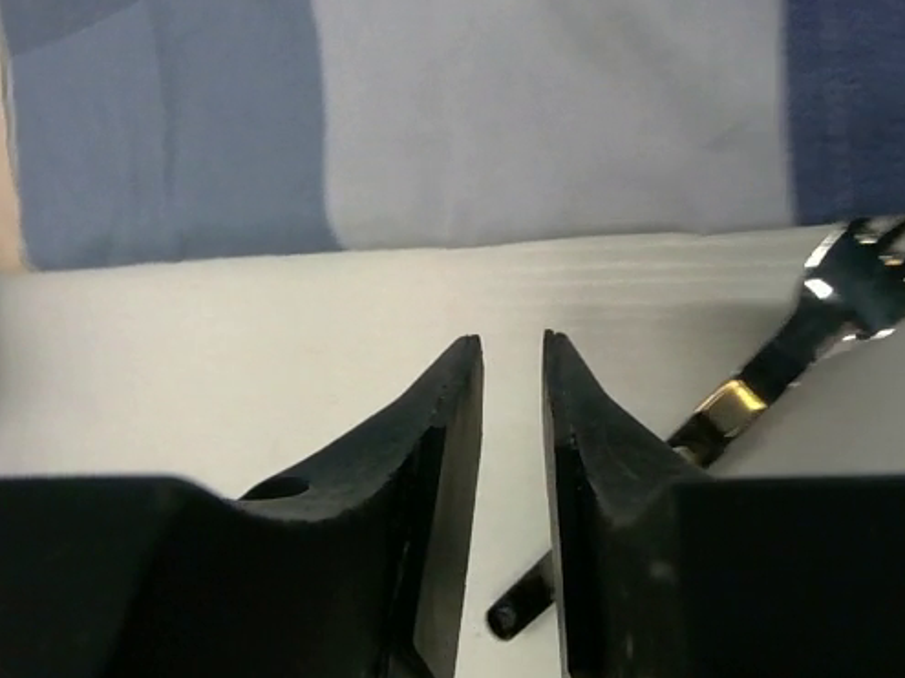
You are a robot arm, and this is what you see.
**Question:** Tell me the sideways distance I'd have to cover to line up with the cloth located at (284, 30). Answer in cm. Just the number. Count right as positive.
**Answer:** -8.3

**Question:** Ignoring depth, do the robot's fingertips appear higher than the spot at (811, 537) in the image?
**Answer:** Yes.

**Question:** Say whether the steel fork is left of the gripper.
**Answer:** No.

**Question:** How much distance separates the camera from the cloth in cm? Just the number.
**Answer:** 25.4

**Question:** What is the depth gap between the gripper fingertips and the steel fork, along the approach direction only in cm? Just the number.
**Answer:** 1.9

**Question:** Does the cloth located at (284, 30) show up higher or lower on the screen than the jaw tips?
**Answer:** Higher.

